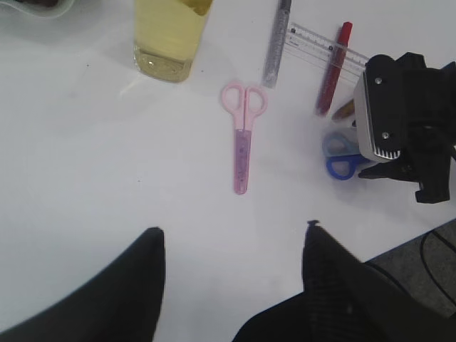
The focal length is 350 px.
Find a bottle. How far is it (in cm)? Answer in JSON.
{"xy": [168, 25], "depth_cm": 27.4}
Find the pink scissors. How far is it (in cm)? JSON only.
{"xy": [244, 115], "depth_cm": 38.5}
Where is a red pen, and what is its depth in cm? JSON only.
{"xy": [326, 94], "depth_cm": 41.2}
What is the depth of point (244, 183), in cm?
36.7
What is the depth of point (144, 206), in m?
0.338
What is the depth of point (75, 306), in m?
0.074
